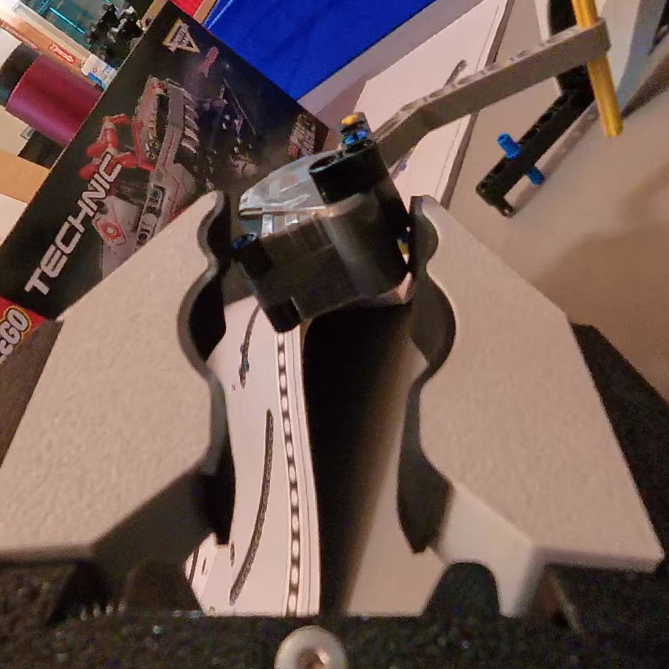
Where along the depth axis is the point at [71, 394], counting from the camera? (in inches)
around 3 in
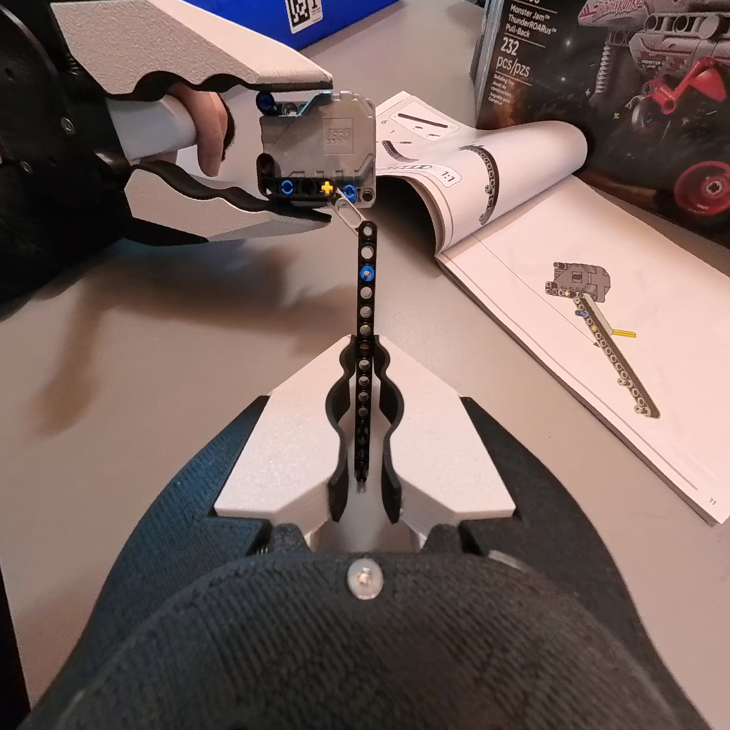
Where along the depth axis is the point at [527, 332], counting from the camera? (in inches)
around 7 in
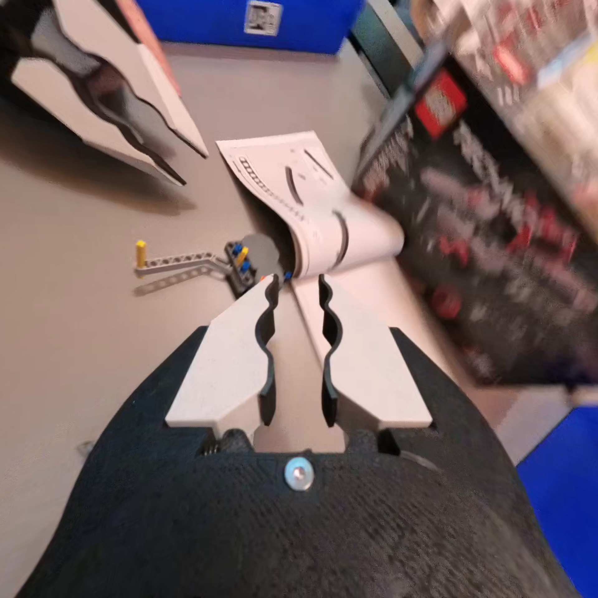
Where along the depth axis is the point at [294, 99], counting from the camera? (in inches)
around 13 in
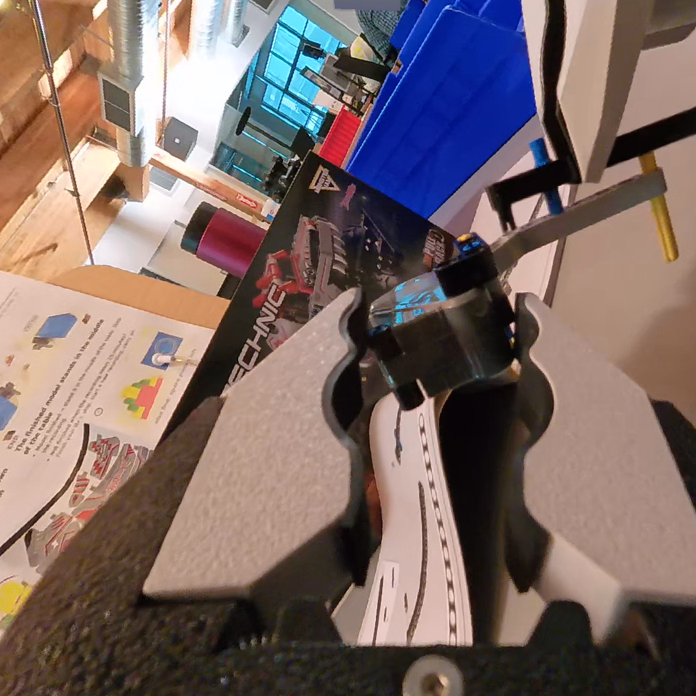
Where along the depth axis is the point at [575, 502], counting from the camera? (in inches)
around 3 in
